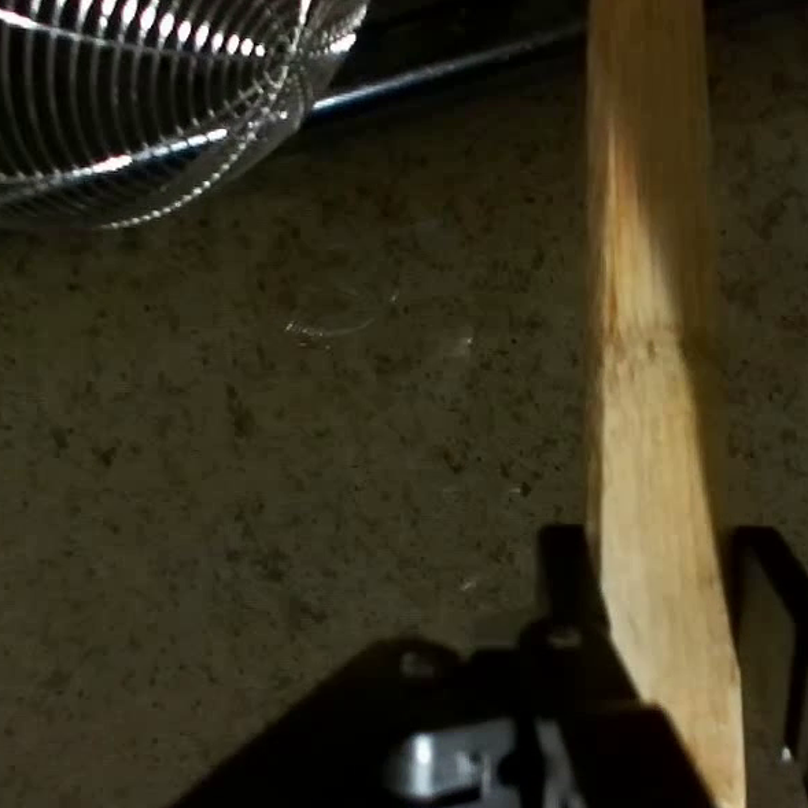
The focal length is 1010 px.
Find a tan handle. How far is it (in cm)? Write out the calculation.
Position in the image: (650, 345)
Edge pixels: (590, 404), (716, 397)
Apparent size = √((716 − 590)² + (404 − 397)²) = 126 px
Physical size ≈ 2.2 cm
Distance = focal length × physical size / apparent size = 1010 × 2.2 / 126 = 17.6 cm
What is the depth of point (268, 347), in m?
0.435
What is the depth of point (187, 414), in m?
0.434
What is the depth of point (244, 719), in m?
0.442
